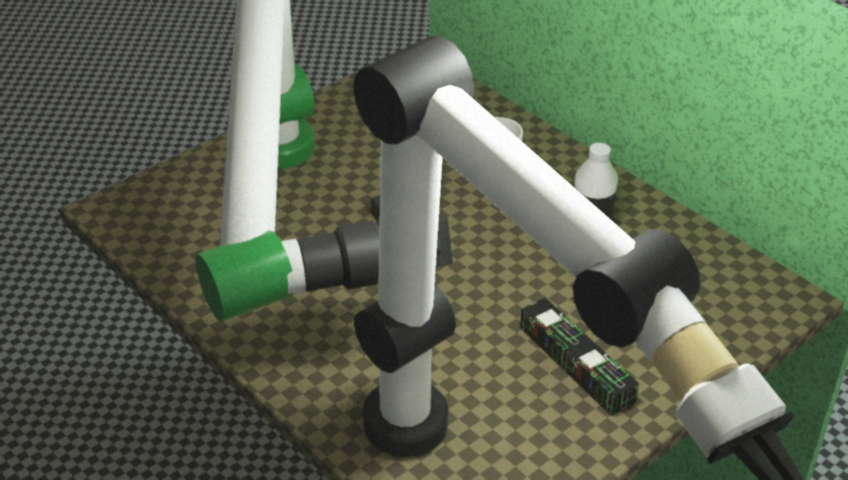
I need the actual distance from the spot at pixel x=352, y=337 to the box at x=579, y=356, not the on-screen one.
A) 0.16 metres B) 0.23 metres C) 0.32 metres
C

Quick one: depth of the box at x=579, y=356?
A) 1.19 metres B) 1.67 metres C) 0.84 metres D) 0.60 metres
B

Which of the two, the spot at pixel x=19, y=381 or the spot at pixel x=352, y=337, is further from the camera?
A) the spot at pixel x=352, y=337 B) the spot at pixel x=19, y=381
B

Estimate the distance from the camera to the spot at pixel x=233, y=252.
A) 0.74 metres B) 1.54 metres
B

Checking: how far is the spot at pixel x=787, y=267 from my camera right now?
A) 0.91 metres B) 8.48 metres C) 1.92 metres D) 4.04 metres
C

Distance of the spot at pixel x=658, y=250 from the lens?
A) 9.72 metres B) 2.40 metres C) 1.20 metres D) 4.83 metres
C

